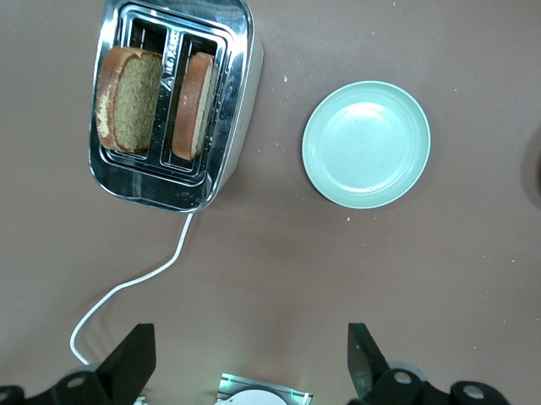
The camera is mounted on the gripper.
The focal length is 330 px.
TCP lateral offset to the mint green plate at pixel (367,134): 6.3 inches to the right
the bread slice at pixel (130,72) horizontal offset from tool tip: 5.0 inches to the left
forward distance from the gripper tips along the gripper's pointing direction to the mint green plate: 14.6 inches
the bread slice at pixel (130,72) distance from viewpoint: 12.3 inches
wrist image vertical delta from the gripper's centerline to the mint green plate: 5.7 inches up
